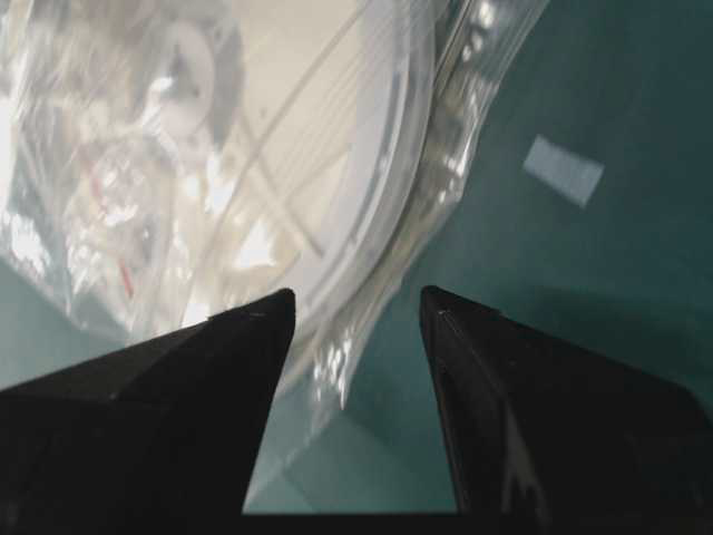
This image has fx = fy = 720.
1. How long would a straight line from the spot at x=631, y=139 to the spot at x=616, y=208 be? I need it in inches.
0.5 in
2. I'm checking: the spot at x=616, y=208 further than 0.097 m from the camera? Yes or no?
yes
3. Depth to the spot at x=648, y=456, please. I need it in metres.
0.076 m
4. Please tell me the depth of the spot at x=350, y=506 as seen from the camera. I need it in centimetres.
20.3 cm
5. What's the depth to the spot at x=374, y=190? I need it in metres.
0.183 m
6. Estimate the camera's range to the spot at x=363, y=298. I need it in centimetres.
19.0 cm
